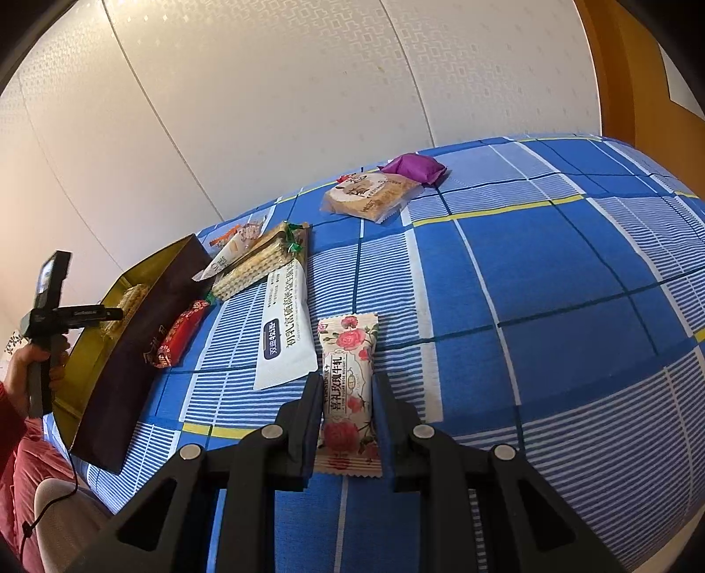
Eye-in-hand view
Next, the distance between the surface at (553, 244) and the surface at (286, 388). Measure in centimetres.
Close to 19.6 cm.

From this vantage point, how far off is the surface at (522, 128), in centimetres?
Roughly 29.5 cm.

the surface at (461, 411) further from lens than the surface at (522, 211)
No

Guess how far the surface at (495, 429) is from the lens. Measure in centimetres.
That's 9.3 cm.

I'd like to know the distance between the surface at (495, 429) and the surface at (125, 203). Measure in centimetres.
That's roughly 68.5 cm.

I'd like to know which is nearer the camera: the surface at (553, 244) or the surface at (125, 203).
The surface at (553, 244) sits closer.

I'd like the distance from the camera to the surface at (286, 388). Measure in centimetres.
Close to 14.8 cm.

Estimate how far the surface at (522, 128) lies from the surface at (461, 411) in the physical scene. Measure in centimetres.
44.8 cm or so.

